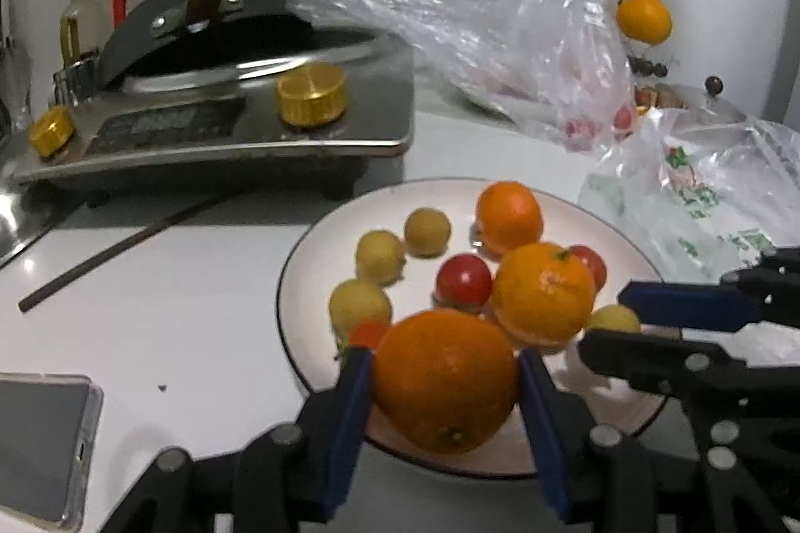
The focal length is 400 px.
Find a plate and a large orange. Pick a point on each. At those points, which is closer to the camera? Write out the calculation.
Plate: at (319, 261), depth ~ 17.6 cm
Large orange: at (508, 208), depth ~ 19.8 cm
Depths: 17.6 < 19.8
Answer: plate
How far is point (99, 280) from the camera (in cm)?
18.1
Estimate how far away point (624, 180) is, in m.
0.304
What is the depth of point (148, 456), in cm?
11.2
